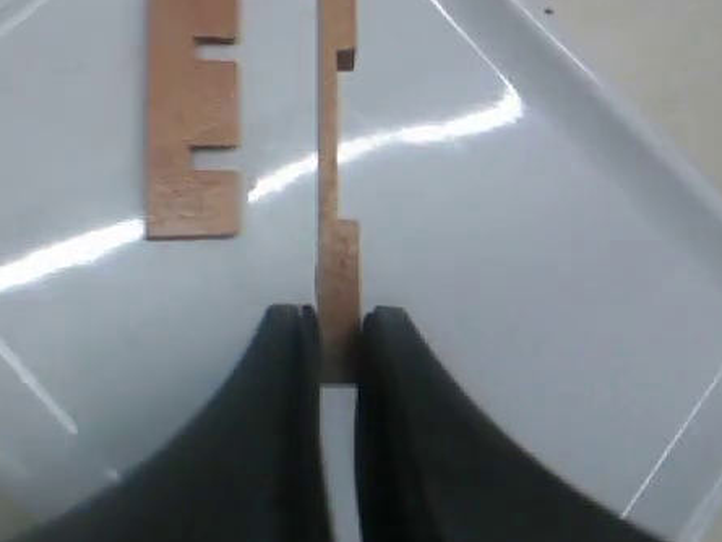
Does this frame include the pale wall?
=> No
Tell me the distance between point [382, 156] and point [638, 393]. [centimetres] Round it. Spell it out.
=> Eleven centimetres
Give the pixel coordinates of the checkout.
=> Not in frame
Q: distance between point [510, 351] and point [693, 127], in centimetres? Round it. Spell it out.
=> Ten centimetres
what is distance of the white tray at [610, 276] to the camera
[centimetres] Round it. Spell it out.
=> Twenty-five centimetres
